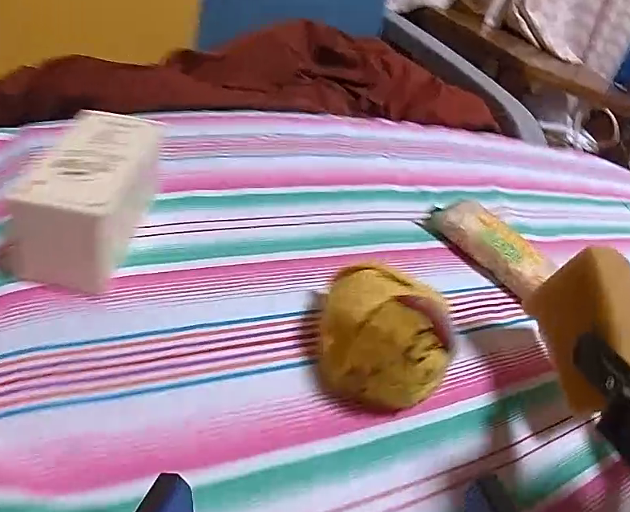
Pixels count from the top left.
Less than 340 millimetres from the camera: is that where the spot at pixel (20, 335) is?
A) No B) Yes
B
Is the spot at pixel (126, 11) nearer the camera than the yellow-green packet at (494, 249), or is it the reverse?
A) the spot at pixel (126, 11) B) the yellow-green packet at (494, 249)
B
How far away from the viewer does the spot at pixel (393, 460) sit?
A) 93 millimetres B) 43 millimetres C) 198 millimetres
C
Could you estimate how far the spot at pixel (623, 219) is from the camera?
A) 481 millimetres B) 953 millimetres
A
